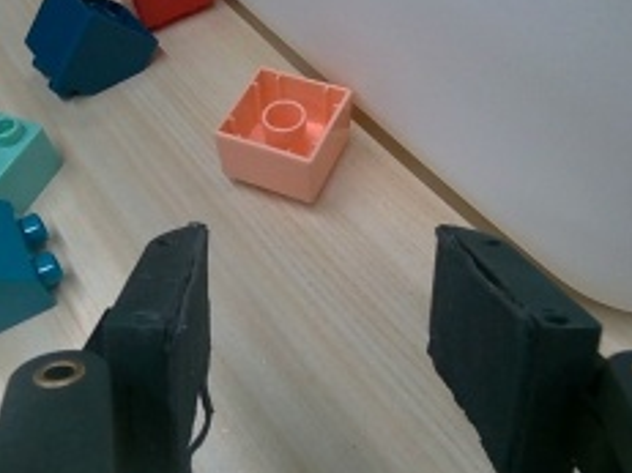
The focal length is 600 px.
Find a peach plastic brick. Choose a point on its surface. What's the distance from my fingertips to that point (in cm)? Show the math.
Where the fingertips would meet: at (316, 266), depth ≈ 11.2 cm
Peach plastic brick: at (280, 138), depth ≈ 17.5 cm
Ahead = object depth - fingertip depth = 17.5 - 11.2 = 6.3 cm
Right of the fingertips ≈ -0.6 cm
Down from the fingertips ≈ -3.4 cm
Straight-line distance = √(ahead² + right² + down²) = √(6.3² + (-0.6)² + (-3.4)²) = 7.2 cm
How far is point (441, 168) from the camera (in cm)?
17.0
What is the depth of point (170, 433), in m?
0.075
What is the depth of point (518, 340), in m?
0.072
